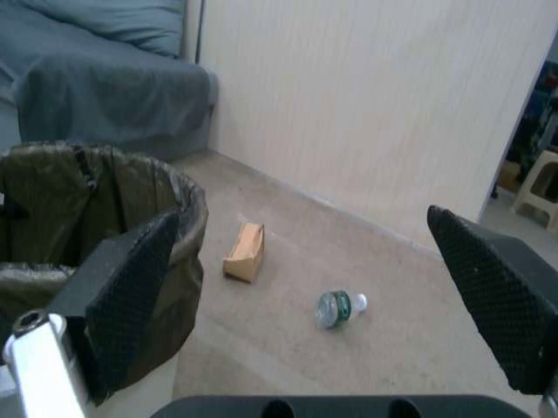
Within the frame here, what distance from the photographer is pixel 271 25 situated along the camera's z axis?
1.261 m

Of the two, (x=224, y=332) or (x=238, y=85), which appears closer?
(x=224, y=332)

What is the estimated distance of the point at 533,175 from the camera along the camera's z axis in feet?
7.782

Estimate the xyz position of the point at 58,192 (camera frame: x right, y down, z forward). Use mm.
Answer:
(-300, -18, 382)

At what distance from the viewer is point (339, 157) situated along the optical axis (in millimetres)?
1296

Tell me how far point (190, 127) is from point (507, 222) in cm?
225.7

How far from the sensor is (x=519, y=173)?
9.038ft

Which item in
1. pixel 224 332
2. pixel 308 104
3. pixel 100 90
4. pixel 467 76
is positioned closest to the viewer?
pixel 224 332

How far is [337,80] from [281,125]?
30.2 centimetres

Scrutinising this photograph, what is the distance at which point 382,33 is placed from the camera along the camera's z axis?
111.1 centimetres

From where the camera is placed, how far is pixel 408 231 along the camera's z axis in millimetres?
1258

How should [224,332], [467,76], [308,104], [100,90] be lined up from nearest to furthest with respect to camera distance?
1. [224,332]
2. [100,90]
3. [467,76]
4. [308,104]

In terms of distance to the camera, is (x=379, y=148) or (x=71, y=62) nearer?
(x=71, y=62)

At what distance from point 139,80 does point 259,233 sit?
1.788ft

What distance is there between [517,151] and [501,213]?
1007 millimetres

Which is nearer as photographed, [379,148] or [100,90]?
[100,90]

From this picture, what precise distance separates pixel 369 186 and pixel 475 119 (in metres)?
0.433

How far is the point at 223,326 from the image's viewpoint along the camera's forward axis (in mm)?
600

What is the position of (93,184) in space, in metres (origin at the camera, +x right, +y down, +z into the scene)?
(-0.267, -0.027, 0.406)

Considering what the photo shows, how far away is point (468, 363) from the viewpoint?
0.710 m

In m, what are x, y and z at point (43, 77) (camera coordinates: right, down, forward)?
(-0.555, -0.234, 0.664)

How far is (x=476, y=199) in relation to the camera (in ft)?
3.693

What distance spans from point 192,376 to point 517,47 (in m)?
1.249
